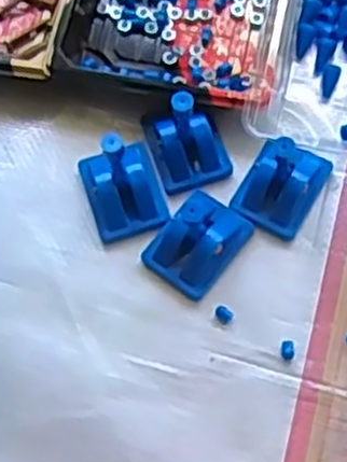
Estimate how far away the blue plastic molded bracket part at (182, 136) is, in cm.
38.0
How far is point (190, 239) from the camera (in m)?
0.36
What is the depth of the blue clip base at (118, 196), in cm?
37.3
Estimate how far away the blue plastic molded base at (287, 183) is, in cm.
37.8
